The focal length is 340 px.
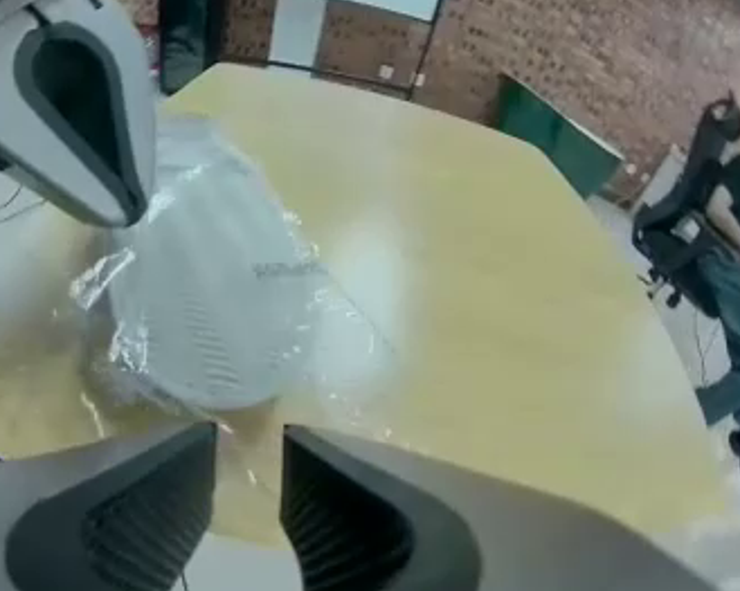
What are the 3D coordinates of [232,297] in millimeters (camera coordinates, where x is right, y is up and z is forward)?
(-68, -2, 161)

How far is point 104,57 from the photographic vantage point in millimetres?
90

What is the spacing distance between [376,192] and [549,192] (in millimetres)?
312

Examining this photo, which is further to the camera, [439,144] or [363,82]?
[363,82]

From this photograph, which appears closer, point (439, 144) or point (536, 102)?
point (439, 144)

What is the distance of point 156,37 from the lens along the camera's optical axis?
61.46 inches

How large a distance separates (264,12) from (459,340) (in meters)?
2.680

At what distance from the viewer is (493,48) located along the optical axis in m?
2.227

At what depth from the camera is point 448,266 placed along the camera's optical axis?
0.279 metres

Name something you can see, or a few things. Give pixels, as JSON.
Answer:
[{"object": "plastic bag", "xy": [129, 326]}]

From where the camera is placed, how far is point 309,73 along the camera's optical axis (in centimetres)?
206.0

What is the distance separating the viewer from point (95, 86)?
9.5cm

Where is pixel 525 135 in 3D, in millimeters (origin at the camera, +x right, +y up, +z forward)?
(1161, 1087, 2332)

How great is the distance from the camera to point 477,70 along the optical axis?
234.9 centimetres

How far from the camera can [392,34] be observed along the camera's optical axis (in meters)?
2.119

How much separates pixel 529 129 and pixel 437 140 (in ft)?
7.521

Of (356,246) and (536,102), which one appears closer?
(356,246)

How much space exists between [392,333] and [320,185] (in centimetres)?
15.6
